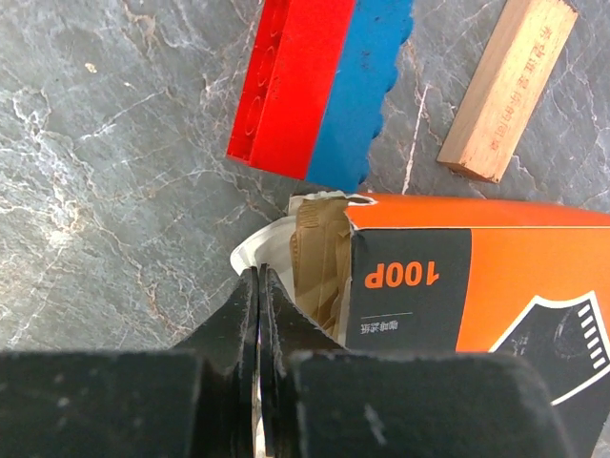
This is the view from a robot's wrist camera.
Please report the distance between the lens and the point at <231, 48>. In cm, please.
It's about 14 cm away.
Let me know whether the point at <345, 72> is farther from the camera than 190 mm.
No
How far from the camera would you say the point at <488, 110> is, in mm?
The camera is 173 mm from the point at <488, 110>.
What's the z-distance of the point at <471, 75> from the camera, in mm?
Looks like 183 mm.
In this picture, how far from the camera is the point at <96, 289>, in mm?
Looks like 142 mm.
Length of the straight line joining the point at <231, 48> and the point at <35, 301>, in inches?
Close to 4 in.
